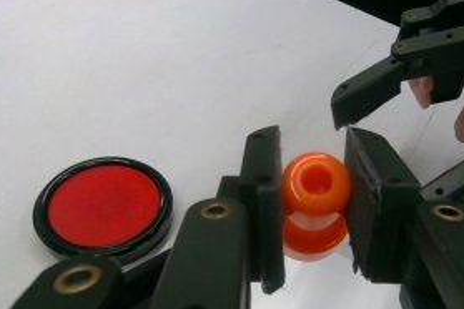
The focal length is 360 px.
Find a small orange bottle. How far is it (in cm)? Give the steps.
Position in the image: (315, 175)
Opposite edges: (316, 153), (316, 259)
Span in pixels = 259 - 153 = 106 px
True span ≈ 3.2 cm
Depth = focal length · true span / span in pixels = 360 · 3.2 / 106 = 10.9 cm
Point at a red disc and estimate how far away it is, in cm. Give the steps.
Position in the image: (105, 203)
Opposite edges: (49, 206), (160, 206)
Span in pixels = 160 - 49 = 111 px
True span ≈ 5.6 cm
Depth = focal length · true span / span in pixels = 360 · 5.6 / 111 = 18.2 cm
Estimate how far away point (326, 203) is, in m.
0.100
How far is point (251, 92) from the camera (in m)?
0.304
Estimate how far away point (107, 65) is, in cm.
28.8
